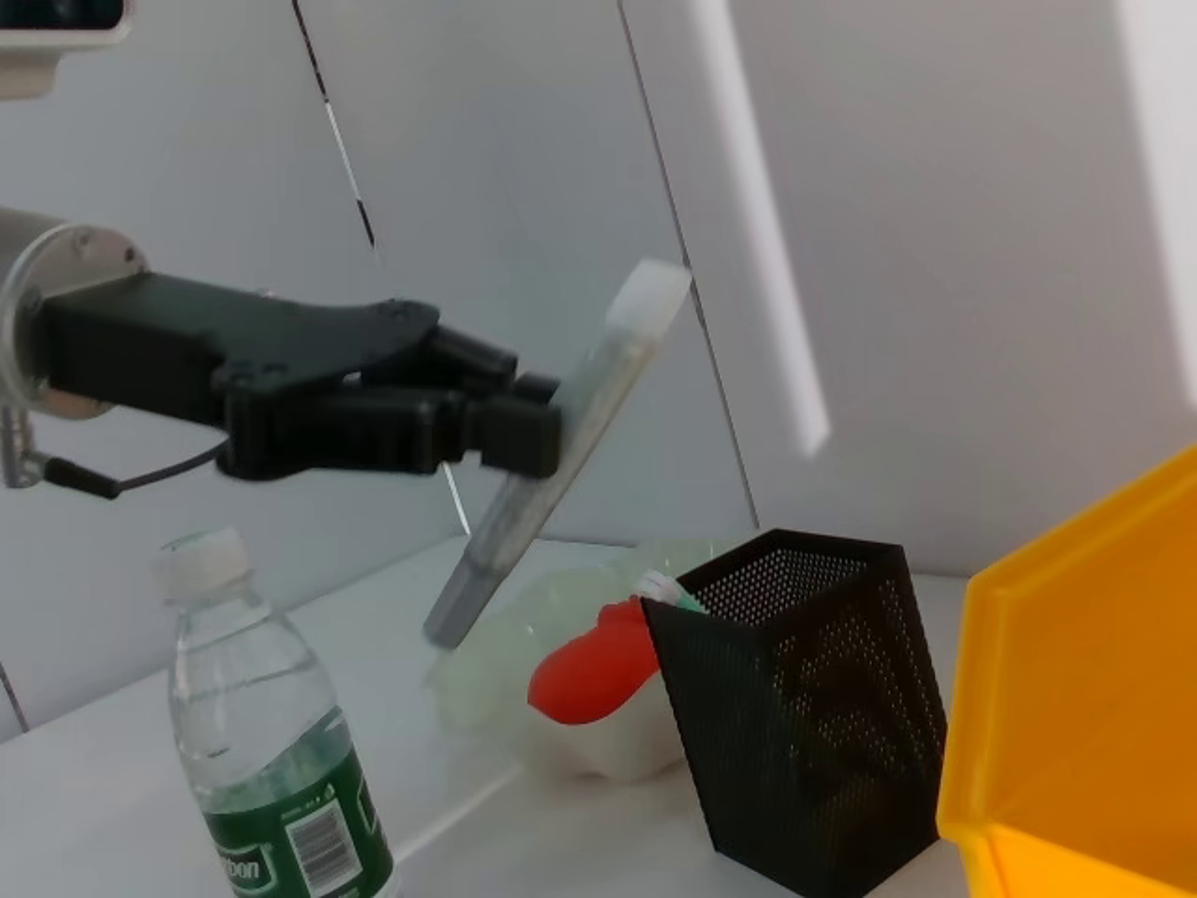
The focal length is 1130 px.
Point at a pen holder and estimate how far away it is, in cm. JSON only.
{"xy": [814, 702], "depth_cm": 38.6}
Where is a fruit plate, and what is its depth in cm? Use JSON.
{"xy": [490, 655], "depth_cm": 61.3}
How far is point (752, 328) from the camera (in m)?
0.706
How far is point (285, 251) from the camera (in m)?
0.990
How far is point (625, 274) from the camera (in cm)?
78.0
